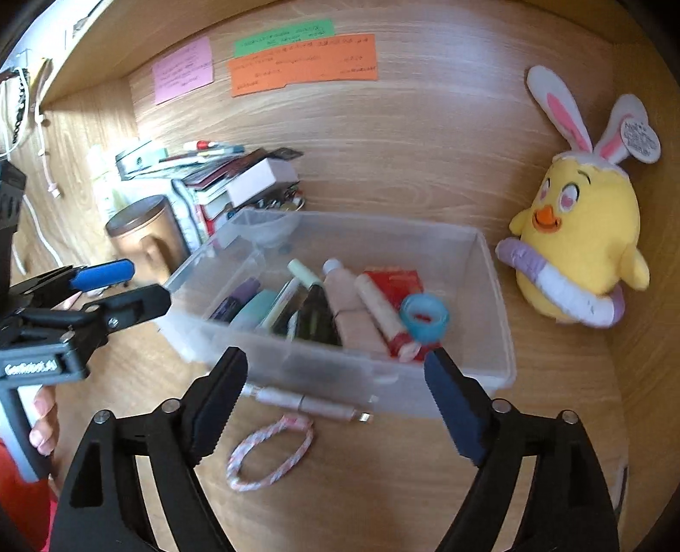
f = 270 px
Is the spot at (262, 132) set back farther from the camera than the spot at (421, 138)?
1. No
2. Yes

2

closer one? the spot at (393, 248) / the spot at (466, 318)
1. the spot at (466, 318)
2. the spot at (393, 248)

1

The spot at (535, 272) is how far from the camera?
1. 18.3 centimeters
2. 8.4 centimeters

1

